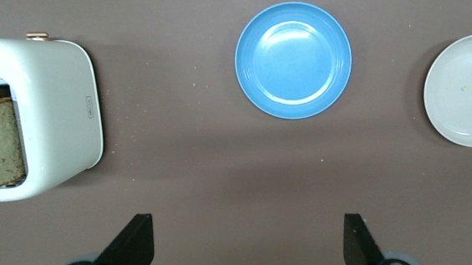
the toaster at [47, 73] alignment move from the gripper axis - left 30.4 cm / up 7.0 cm
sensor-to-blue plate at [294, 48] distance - 56.7 cm
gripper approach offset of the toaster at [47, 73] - 29.4 cm
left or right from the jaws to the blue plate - right
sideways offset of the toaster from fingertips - left 30.4 cm
